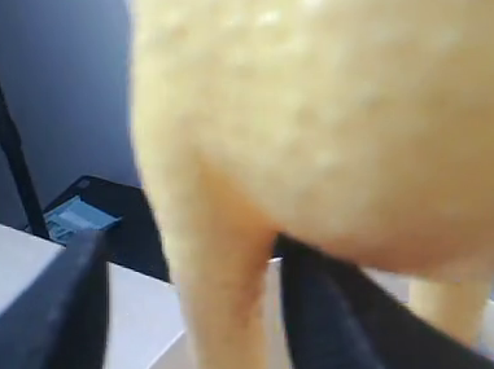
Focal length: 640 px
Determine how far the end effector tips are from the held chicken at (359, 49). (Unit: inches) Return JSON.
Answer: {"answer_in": 2.5}
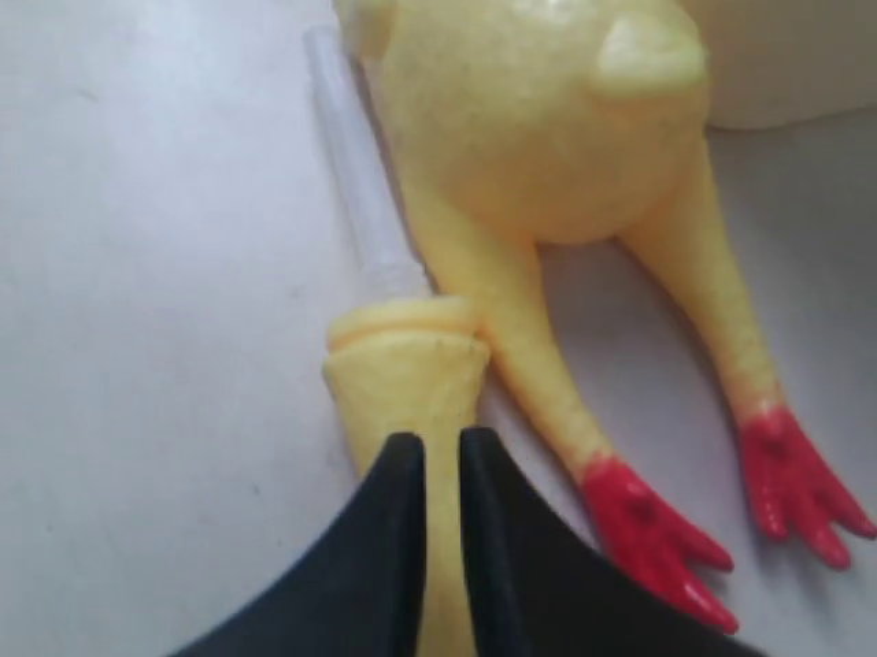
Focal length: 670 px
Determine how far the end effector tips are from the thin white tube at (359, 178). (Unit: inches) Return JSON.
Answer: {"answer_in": 4.4}
